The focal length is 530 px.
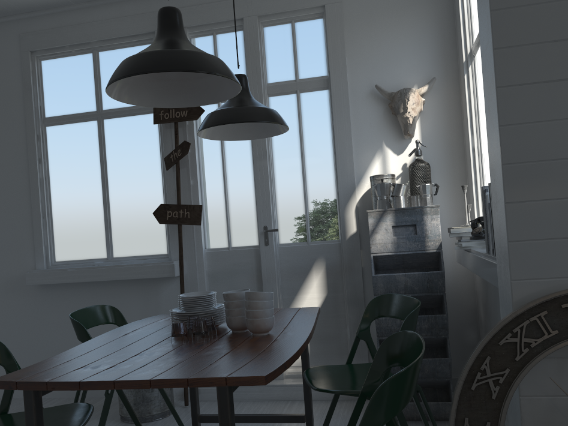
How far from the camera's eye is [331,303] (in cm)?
456

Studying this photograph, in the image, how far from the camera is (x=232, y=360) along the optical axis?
2065mm

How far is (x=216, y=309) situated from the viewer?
2.79m

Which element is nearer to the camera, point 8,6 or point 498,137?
point 498,137

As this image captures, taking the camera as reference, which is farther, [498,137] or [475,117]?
[475,117]

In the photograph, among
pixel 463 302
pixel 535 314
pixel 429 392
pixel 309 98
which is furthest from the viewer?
pixel 309 98

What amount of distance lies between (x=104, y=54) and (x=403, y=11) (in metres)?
2.76

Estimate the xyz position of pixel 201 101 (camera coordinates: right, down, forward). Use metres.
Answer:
(-0.45, -0.61, 2.93)

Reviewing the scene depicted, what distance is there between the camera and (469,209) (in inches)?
154

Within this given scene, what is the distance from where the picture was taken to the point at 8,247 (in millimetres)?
5179

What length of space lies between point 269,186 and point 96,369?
2.75 meters

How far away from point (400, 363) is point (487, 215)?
0.97 meters

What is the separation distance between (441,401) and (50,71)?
15.0 ft

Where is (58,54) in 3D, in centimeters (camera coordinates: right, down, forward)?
(-215, -151, 515)

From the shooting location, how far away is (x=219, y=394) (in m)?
1.83

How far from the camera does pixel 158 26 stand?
2.61m

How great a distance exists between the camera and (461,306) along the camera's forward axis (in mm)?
4290

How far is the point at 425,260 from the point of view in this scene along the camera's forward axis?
3837mm

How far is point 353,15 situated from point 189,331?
15.6 m

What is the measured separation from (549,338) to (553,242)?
36 centimetres

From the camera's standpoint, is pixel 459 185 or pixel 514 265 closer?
pixel 514 265

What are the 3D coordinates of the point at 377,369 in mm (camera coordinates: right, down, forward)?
(384, 644, 2161)

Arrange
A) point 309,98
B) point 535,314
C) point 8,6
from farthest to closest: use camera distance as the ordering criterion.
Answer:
point 8,6 → point 309,98 → point 535,314
